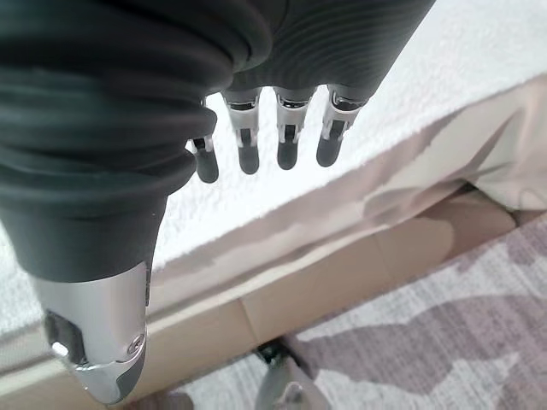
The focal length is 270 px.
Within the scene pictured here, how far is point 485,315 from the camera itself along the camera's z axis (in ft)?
1.990

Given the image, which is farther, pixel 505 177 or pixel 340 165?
pixel 505 177

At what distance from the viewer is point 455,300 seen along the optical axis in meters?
0.621

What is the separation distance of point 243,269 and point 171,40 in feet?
1.037

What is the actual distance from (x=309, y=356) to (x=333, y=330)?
7.7 centimetres

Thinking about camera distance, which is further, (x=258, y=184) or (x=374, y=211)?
(x=374, y=211)

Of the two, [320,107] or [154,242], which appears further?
[320,107]

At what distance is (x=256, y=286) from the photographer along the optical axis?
39.3 cm

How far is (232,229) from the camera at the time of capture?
259mm

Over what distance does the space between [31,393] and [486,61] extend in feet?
2.246

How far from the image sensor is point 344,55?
87 mm

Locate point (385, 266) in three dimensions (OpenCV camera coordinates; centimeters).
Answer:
(18.9, 7.6, 41.4)

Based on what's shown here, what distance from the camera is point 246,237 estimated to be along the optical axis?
281 mm

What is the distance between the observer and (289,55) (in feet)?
0.282

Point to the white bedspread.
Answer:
(479, 60)

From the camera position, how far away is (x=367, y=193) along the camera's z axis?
31.1 cm

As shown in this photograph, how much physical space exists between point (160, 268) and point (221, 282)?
10.6 centimetres

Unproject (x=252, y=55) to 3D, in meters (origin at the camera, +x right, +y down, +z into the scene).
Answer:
(-0.002, -0.040, 0.067)
